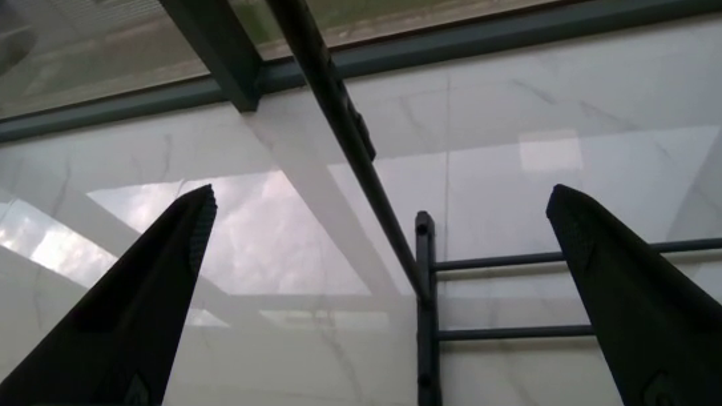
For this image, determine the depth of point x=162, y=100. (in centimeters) 134.4
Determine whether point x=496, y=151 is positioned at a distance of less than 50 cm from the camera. no
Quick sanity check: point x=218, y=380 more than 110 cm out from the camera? no
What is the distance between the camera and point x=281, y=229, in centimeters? 103.1
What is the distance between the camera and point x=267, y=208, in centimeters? 107.8
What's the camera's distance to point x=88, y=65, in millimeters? 1336
